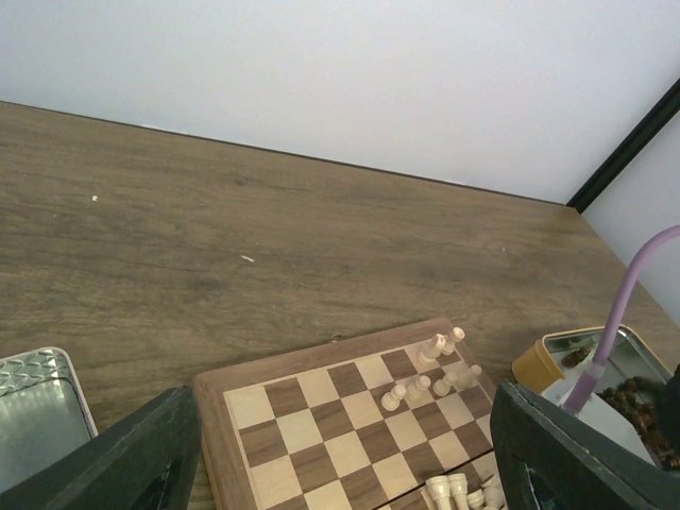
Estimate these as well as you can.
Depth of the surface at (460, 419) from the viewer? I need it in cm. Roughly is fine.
39
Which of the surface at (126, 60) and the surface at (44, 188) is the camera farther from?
surface at (126, 60)
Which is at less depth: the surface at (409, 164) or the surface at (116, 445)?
surface at (116, 445)
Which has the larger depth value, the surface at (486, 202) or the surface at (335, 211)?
surface at (486, 202)
